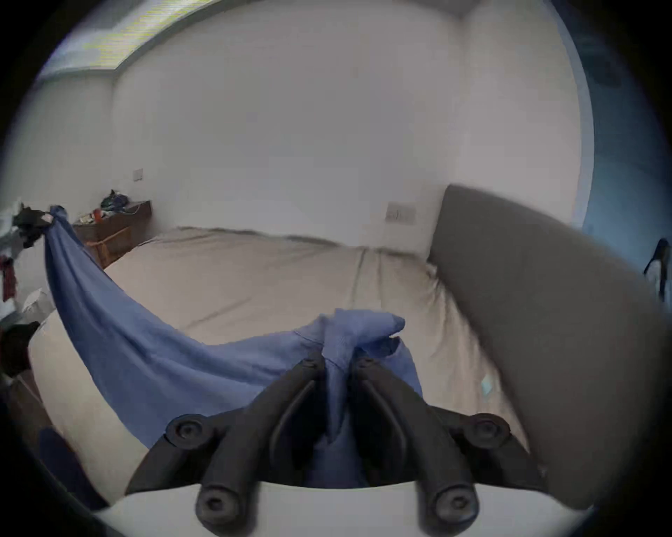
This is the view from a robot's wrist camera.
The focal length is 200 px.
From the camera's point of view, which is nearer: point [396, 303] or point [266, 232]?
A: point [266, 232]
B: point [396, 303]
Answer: B
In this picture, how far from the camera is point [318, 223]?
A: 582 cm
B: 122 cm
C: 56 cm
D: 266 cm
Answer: B
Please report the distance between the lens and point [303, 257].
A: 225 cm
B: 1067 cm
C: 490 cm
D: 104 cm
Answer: D
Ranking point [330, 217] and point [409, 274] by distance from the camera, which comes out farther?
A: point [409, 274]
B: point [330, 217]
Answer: B
